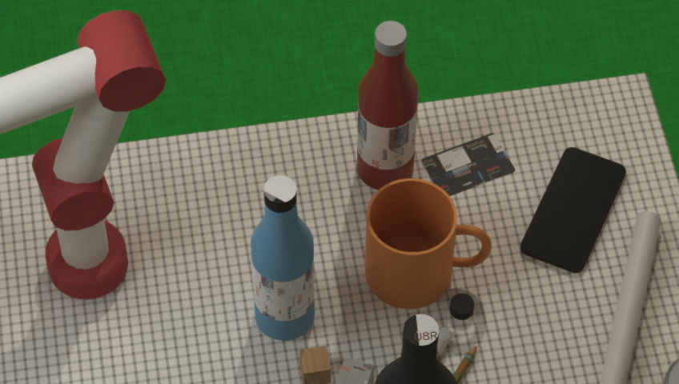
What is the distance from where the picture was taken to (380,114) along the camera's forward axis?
2032 mm

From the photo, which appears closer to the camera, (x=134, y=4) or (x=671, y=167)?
(x=671, y=167)

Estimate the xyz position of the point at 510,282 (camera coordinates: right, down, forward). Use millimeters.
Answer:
(174, 92, 2087)

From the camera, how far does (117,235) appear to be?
2.074 meters

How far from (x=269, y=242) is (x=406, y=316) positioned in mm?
213

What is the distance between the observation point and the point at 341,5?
10.712 ft

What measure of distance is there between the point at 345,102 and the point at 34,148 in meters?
0.479

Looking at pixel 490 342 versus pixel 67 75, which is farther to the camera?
pixel 490 342

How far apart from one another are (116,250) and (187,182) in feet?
0.422

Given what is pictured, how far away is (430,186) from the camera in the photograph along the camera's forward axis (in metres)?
2.028

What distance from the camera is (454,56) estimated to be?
3.210m

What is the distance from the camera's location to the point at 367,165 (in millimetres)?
2119

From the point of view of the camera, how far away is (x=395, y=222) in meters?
2.088

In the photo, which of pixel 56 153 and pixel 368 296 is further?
pixel 368 296

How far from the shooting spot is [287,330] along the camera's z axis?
203.2 centimetres

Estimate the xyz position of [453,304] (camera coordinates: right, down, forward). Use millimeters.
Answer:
(114, 113, 2058)

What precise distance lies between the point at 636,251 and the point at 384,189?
269 millimetres
